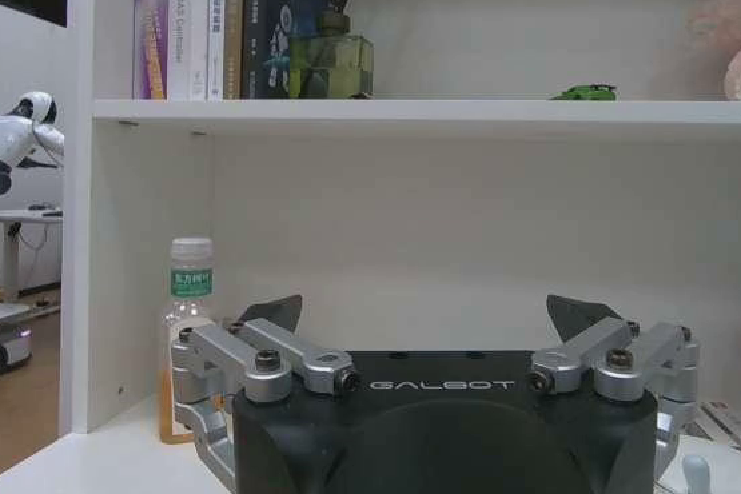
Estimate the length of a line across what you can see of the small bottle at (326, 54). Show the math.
Real span ≈ 9.4 cm
Edge pixels: (290, 54), (371, 54)
Apparent span = 371 − 290 = 81 px
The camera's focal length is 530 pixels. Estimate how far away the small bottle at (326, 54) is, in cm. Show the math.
Depth = focal length × real span ÷ apparent span = 530 × 9.4 ÷ 81 = 61.5 cm
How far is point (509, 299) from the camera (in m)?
0.689
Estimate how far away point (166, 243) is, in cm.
65.9
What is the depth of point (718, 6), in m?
0.550
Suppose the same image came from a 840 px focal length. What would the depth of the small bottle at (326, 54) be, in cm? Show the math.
Depth = focal length × real span ÷ apparent span = 840 × 9.4 ÷ 81 = 97.5 cm
